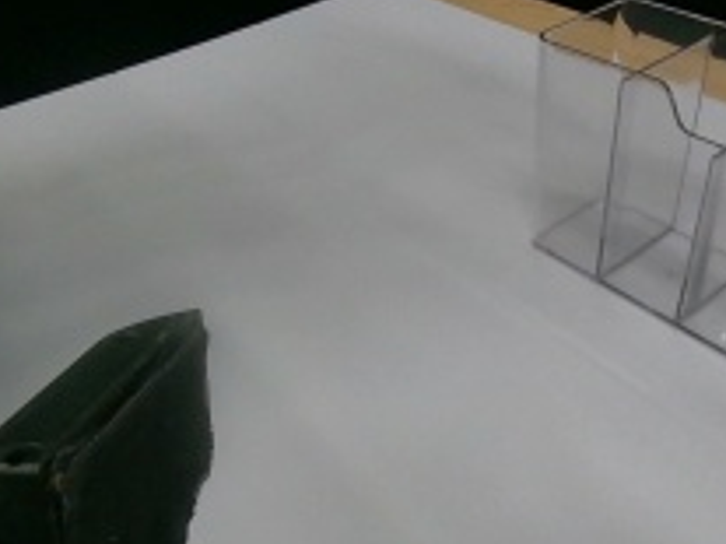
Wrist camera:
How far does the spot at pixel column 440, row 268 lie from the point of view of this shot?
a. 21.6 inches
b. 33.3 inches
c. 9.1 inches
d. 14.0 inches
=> d. 14.0 inches
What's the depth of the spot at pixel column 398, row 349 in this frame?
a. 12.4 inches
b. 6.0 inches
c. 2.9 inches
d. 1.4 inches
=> a. 12.4 inches
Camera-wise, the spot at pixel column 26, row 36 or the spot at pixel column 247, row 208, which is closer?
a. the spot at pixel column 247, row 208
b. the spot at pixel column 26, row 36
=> a. the spot at pixel column 247, row 208
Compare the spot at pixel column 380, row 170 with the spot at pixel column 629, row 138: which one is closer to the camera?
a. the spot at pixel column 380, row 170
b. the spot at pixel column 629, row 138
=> b. the spot at pixel column 629, row 138
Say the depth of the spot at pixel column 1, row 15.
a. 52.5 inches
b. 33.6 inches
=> b. 33.6 inches
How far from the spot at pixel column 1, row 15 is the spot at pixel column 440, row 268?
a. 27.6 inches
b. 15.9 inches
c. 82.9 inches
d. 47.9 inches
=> a. 27.6 inches
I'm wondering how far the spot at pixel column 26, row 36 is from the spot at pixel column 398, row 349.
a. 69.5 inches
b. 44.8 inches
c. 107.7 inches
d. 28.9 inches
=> d. 28.9 inches
